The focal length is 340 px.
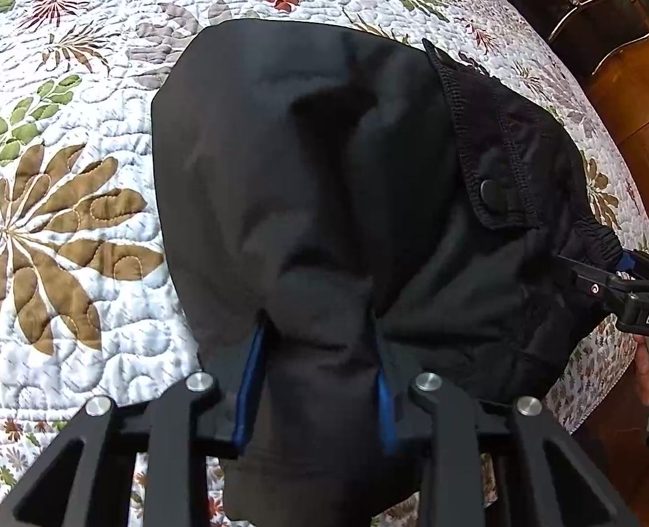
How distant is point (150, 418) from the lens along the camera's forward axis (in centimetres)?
6.9

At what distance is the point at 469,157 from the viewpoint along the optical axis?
14.3cm

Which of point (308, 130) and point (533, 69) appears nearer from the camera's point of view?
point (308, 130)

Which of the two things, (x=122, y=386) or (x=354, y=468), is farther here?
(x=122, y=386)

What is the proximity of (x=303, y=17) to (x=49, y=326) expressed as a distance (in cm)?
37.6

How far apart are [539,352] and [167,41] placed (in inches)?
14.86

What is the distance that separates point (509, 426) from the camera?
0.065 m

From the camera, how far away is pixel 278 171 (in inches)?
4.32

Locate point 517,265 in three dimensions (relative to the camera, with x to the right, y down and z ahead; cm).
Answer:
(9.2, 0.2, 14.4)

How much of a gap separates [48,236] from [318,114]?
6.63 inches

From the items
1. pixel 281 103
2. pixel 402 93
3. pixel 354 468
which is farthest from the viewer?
pixel 402 93

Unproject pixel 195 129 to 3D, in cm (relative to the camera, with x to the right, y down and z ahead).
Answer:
(-5.2, -5.4, 12.3)

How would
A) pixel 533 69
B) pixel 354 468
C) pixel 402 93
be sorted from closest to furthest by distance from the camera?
pixel 354 468 → pixel 402 93 → pixel 533 69

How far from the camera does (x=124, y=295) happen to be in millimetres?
161

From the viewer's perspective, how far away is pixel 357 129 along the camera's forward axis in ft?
0.415

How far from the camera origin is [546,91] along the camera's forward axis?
0.430 m

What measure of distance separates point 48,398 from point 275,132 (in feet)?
0.571

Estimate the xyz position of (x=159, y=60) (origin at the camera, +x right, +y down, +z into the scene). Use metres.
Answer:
(-0.143, -0.173, 0.232)

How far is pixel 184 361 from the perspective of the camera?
0.162 metres

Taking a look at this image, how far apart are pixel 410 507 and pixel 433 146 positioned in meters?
0.220

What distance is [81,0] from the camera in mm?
221

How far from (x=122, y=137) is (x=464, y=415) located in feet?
0.801
